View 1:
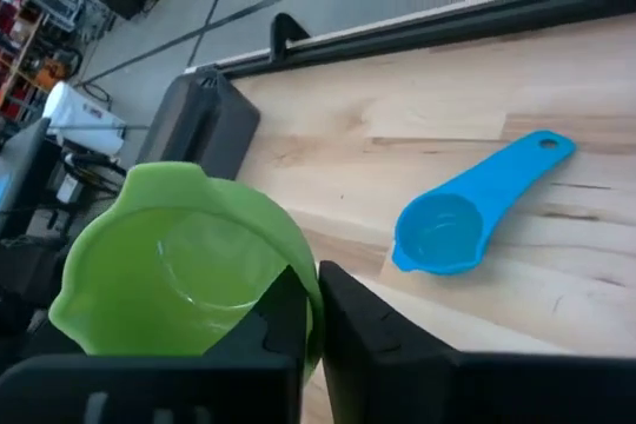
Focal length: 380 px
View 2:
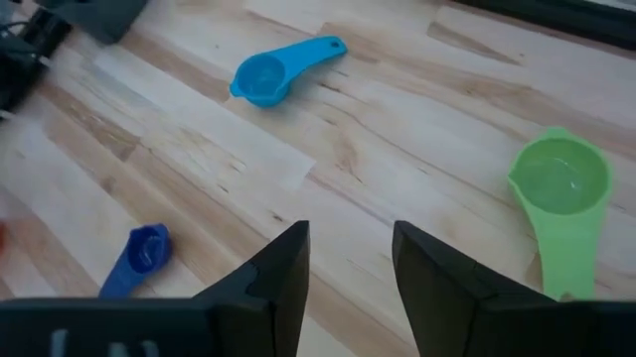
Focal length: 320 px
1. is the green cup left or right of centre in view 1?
Left
